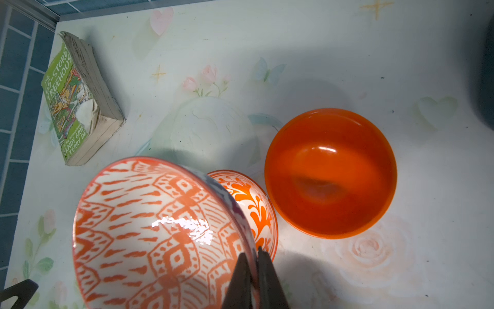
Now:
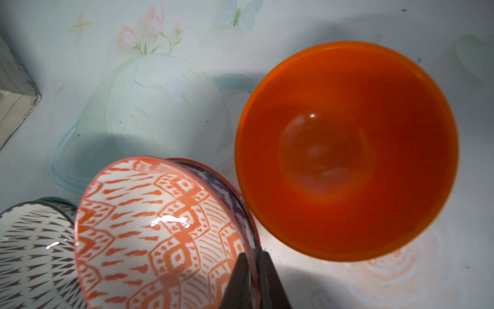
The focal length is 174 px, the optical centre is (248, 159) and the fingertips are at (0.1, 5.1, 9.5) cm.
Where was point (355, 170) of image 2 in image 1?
[342, 185]
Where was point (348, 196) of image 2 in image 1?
[336, 202]
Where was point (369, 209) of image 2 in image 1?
[350, 210]
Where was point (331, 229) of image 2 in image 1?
[324, 222]
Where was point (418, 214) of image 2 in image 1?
[375, 212]
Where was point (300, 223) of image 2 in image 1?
[304, 217]
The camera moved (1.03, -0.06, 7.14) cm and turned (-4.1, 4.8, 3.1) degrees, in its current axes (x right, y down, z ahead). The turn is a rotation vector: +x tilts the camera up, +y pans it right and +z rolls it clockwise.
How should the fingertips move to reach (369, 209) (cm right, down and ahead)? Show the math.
In image 1: (350, 210)
Lens distortion: small
With the camera's turn undone = (350, 210) rotated by (4.1, -4.8, -3.1) degrees = (332, 190)
Disparity in x = 332 - 369 = -37 px
Pixels from centre = 332 - 248 = 84 px
Depth = (focal length * move right - pixels from centre * move ahead) / disparity = (174 * 1.03 - 84 * 7.14) / (-37) = (179.22 - 599.76) / (-37) = -420.54 / (-37) = 11.4 cm
Right of the camera: about 7.9 cm
Down from the camera: about 3.1 cm
From the fingertips = (right, down, depth) - fingertips = (7.9, 3.1, 11.4) - (0.1, 5.1, 9.5) = (7.8, -2.0, 1.9) cm
Between the fingers? no
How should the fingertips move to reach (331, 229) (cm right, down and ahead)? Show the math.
In image 1: (324, 222)
Lens distortion: small, but non-square pixels can throw off triangulation
Depth by eye: about 11.3 cm
Right of the camera: about 5.4 cm
Down from the camera: about 4.2 cm
From the fingertips = (right, down, depth) - fingertips = (5.4, 4.2, 11.3) - (0.1, 5.1, 9.5) = (5.3, -0.9, 1.8) cm
Between the fingers? no
